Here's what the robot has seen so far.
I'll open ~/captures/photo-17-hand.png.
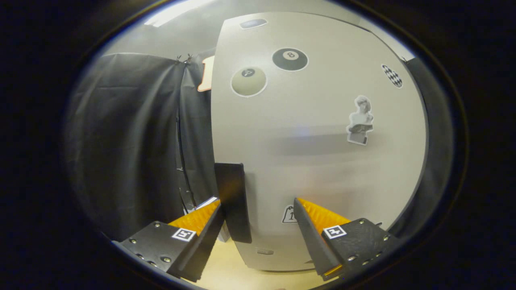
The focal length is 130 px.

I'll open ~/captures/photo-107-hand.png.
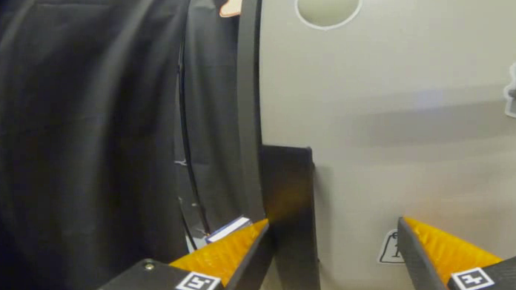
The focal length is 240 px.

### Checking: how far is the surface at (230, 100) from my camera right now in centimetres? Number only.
71

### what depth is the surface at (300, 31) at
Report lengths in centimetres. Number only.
12

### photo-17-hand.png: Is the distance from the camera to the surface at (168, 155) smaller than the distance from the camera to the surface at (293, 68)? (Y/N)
N

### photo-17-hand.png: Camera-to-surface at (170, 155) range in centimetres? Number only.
51

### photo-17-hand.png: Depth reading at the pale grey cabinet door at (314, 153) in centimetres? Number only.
12

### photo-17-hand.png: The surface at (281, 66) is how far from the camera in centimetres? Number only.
11

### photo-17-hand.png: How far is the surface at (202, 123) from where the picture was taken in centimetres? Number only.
62

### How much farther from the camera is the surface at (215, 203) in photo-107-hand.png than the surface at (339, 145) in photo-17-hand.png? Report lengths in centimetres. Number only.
69

